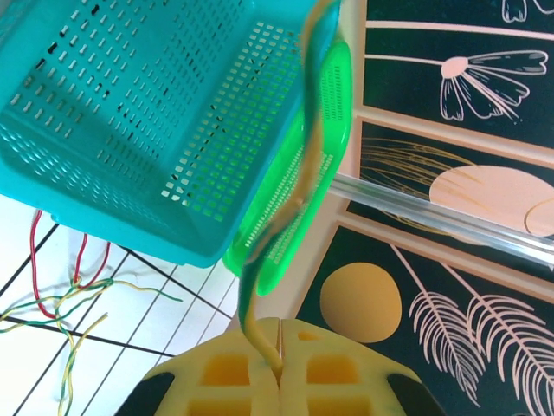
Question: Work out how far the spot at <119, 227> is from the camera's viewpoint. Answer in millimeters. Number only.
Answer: 224

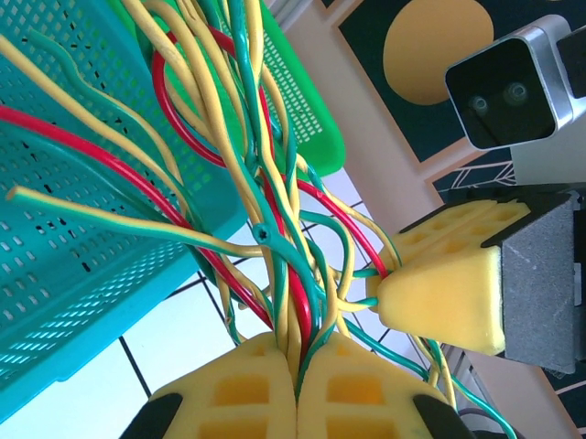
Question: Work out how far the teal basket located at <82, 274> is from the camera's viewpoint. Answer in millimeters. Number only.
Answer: 308

